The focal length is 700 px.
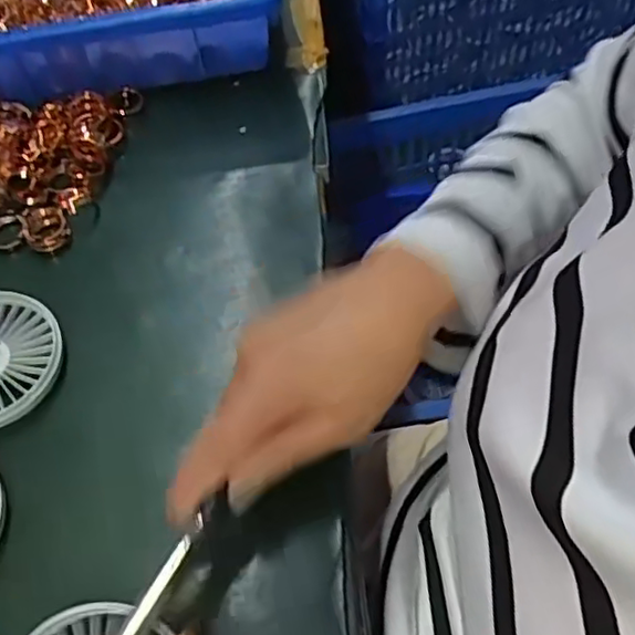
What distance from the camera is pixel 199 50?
494 millimetres

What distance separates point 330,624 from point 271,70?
386 millimetres

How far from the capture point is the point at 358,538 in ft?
1.56

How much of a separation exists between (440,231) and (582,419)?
0.445 ft

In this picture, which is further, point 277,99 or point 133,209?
point 277,99

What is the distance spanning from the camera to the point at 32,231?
0.44 m

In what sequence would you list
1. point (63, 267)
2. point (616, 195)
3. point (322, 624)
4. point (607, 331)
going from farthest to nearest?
1. point (63, 267)
2. point (322, 624)
3. point (616, 195)
4. point (607, 331)

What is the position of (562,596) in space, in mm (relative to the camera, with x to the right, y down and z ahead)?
(74, 85, 213)

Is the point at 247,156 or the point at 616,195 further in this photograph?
the point at 247,156

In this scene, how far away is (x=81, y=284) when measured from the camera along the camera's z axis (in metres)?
0.41

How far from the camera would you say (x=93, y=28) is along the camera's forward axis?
18.20 inches

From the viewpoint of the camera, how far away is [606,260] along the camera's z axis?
0.25 metres

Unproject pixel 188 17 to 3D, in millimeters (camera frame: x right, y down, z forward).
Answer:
(-85, -195, 465)

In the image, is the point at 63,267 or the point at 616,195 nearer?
the point at 616,195

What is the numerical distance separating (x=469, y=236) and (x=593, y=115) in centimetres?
9.8

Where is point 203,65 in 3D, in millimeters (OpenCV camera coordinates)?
(-83, -179, 509)

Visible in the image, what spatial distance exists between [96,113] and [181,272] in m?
0.14

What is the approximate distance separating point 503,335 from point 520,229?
8.0 centimetres

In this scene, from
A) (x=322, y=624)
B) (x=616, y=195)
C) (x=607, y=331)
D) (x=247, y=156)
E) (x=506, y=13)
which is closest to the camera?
(x=607, y=331)

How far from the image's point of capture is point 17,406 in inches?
14.24

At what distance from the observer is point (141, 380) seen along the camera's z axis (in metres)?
0.38

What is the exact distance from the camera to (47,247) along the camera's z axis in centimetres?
43.0

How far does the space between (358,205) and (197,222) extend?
0.59 metres
